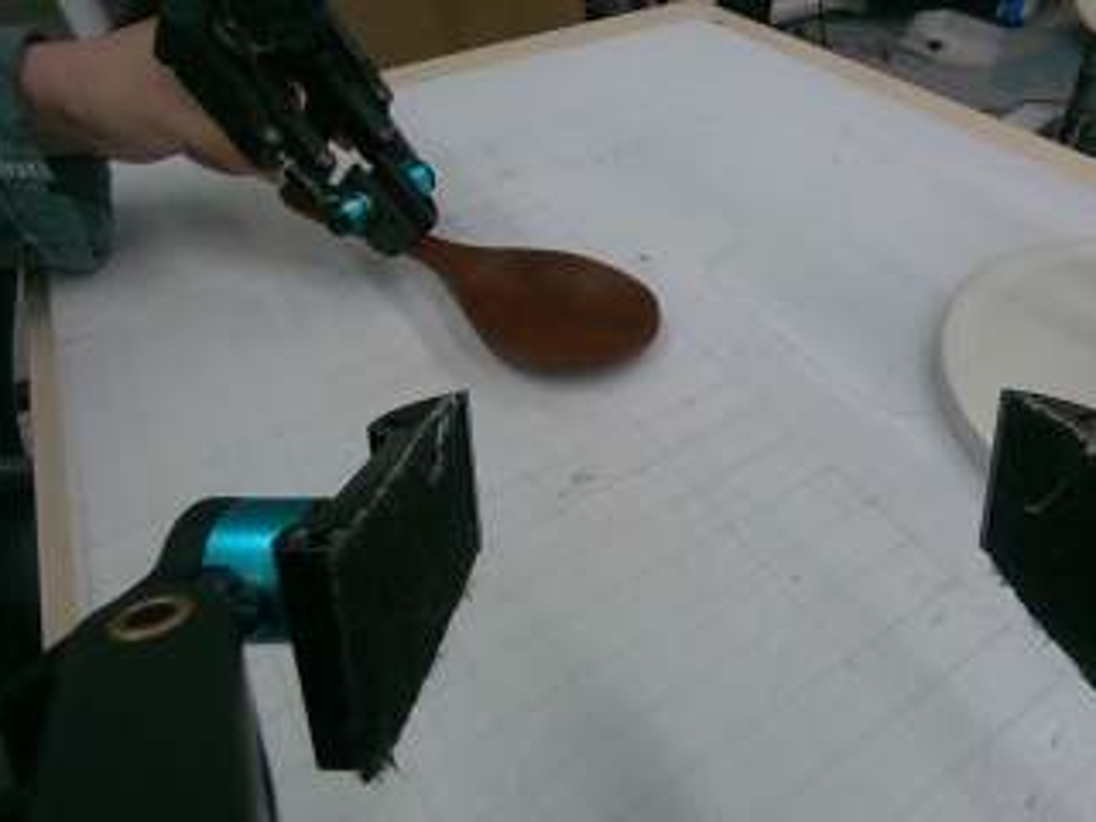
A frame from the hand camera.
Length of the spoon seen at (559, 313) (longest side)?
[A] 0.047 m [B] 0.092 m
[B]
